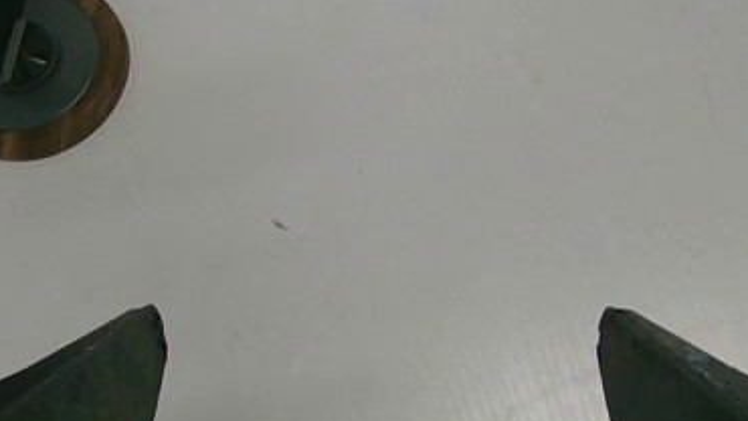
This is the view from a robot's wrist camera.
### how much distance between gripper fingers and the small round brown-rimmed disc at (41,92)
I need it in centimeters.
27.5

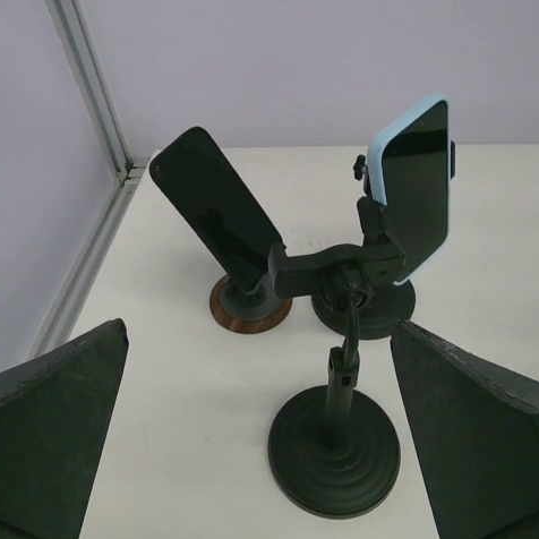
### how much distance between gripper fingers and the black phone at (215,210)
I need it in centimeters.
27.2

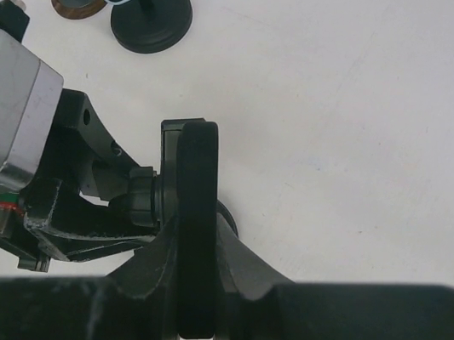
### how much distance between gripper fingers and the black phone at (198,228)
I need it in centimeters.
3.8

